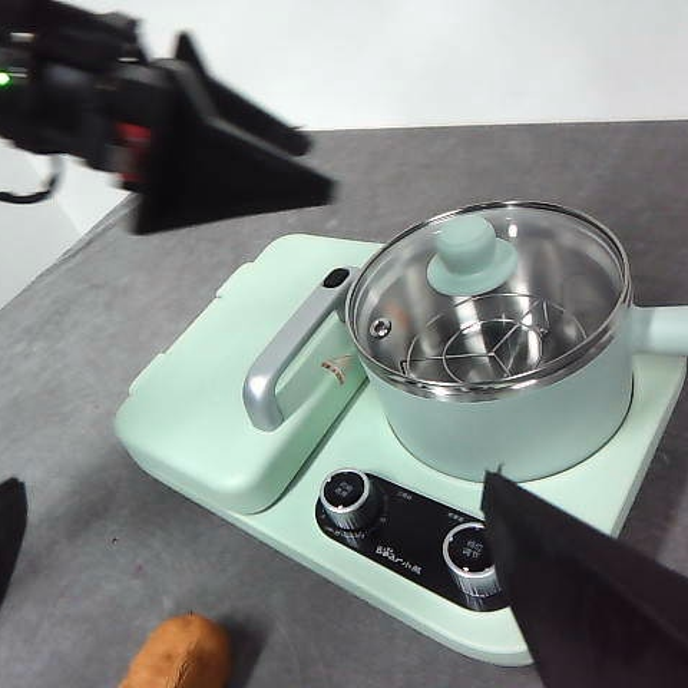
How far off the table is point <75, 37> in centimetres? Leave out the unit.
35.4
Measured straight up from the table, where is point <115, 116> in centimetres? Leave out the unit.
32.2
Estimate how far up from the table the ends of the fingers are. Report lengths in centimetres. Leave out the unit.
31.2
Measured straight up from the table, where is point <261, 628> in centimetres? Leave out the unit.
0.0
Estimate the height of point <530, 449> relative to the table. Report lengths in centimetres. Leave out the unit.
8.5
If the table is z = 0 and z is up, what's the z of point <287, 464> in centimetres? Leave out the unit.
7.1
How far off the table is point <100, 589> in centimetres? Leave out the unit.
0.0
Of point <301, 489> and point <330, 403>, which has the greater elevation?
point <330, 403>
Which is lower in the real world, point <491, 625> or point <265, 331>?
point <491, 625>
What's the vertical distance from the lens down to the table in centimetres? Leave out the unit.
40.8
